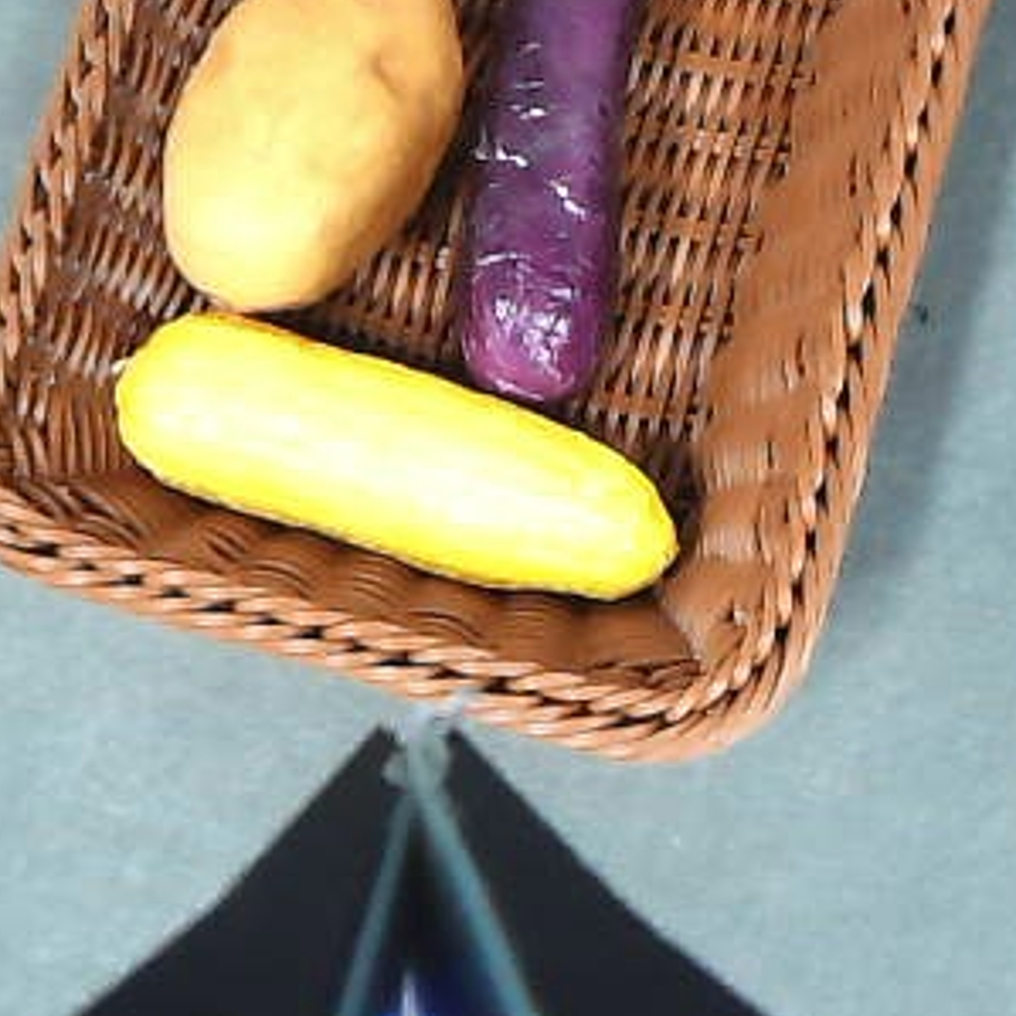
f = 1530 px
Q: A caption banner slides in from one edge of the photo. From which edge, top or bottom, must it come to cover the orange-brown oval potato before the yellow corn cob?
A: top
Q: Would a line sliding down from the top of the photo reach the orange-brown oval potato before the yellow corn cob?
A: yes
